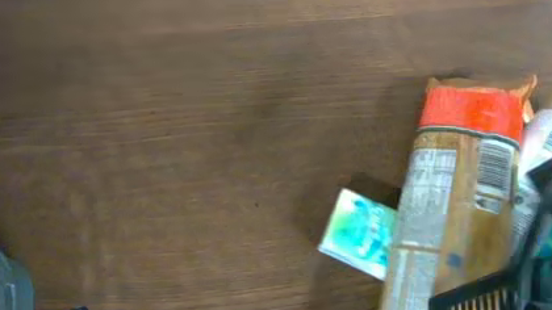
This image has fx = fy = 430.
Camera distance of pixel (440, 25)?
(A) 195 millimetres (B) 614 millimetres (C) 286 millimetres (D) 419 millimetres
D
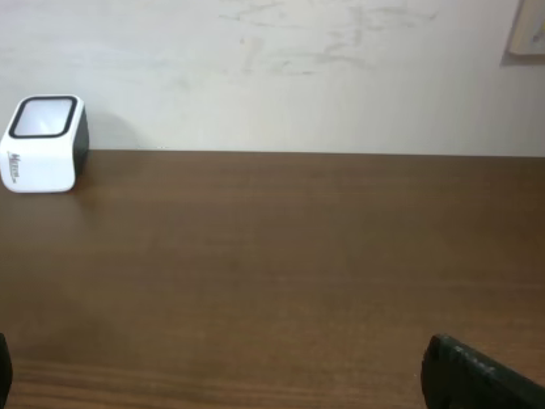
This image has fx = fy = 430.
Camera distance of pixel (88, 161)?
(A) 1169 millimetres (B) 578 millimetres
B
